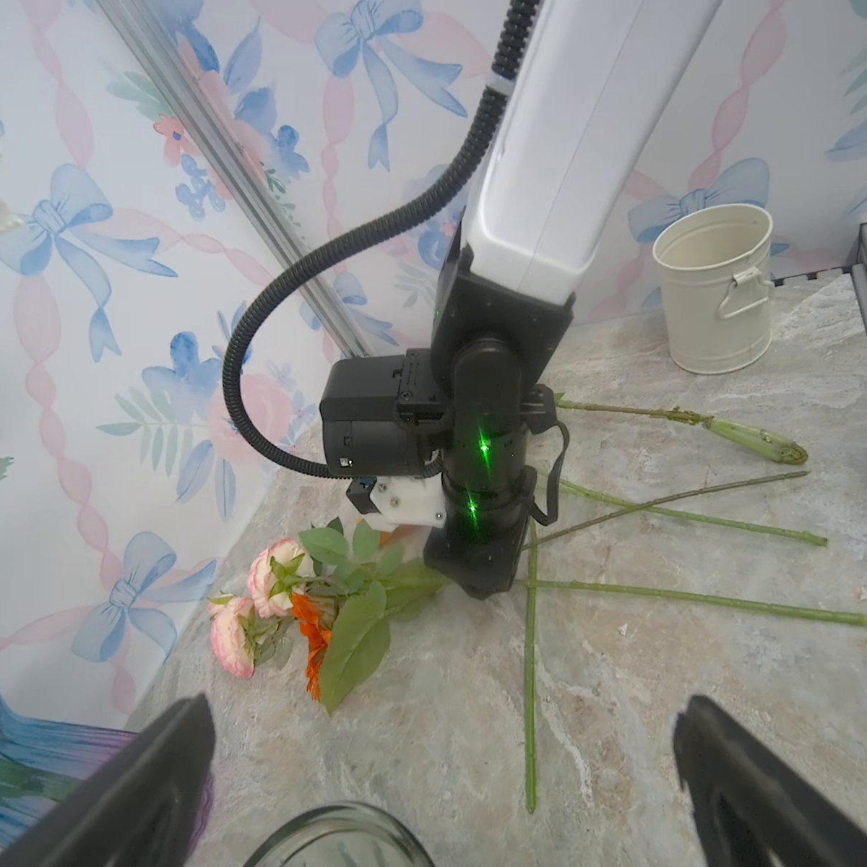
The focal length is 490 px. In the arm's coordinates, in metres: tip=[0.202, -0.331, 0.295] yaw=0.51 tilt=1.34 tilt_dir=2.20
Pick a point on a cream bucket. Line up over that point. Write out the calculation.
Cream bucket: at (712, 301)
Where the gripper would land: below the image
Offset right in the image: about 0.174 m
Offset up in the image: about 0.360 m
Image right, in the arm's axes = (cos(yaw), sin(yaw)) = (cos(0.51), sin(0.51)) = (0.873, 0.488)
Image up, in the arm's axes = (-sin(yaw), cos(yaw)) = (-0.488, 0.873)
Move = offset right * image right + offset up * image up = 0.174 * (0.873, 0.488) + 0.360 * (-0.488, 0.873) = (-0.024, 0.399) m
Target = tip + move = (0.202, -0.331) + (-0.024, 0.399) = (0.178, 0.068) m
Distance to move = sqrt((-0.024)^2 + 0.399^2) = 0.400 m
Lined up before the move (within 0.02 m)? 0.400 >= 0.02, so no
